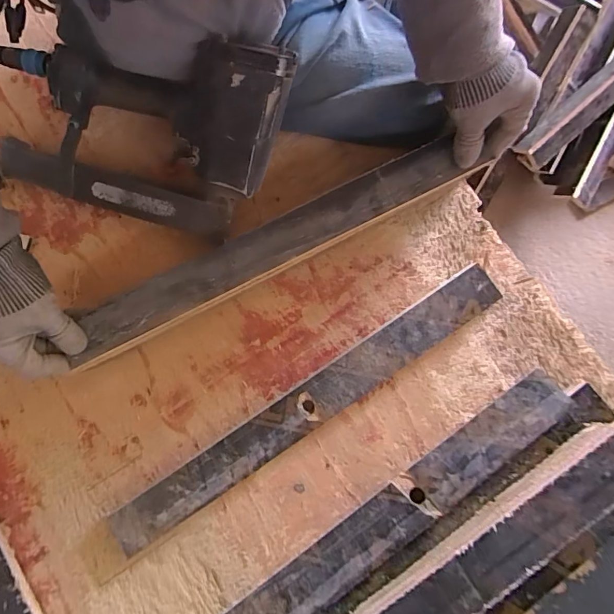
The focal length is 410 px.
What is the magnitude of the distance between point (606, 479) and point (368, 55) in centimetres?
48.4

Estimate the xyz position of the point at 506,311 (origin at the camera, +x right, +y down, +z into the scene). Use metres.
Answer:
(0.233, -0.003, 0.541)

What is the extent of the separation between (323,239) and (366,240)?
0.306ft

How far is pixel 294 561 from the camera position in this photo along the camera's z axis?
0.488 meters

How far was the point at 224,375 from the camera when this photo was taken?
0.498 metres

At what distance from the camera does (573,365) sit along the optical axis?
0.549 m

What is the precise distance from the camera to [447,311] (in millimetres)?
512

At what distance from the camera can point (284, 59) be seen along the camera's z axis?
347 millimetres

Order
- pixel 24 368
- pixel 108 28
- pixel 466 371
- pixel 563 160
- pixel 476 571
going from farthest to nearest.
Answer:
pixel 563 160
pixel 466 371
pixel 476 571
pixel 24 368
pixel 108 28

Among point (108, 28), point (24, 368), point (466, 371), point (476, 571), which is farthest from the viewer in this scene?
point (466, 371)

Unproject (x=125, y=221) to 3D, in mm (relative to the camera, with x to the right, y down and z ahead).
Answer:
(-232, -110, 488)

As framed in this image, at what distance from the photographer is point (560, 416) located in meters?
0.510

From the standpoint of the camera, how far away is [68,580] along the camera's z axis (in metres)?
0.476

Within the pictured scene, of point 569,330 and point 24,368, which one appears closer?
point 24,368

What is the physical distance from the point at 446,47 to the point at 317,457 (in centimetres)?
43.9

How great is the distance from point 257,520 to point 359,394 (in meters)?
0.179

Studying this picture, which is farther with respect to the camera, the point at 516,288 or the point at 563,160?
the point at 563,160

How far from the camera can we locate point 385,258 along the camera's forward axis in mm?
521

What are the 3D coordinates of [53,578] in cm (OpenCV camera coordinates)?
(-28.4, 29.4, 47.5)

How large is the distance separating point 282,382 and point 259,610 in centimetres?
22.5

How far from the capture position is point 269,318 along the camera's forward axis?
1.660ft

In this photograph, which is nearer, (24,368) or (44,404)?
(24,368)

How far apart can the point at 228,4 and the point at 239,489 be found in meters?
0.503
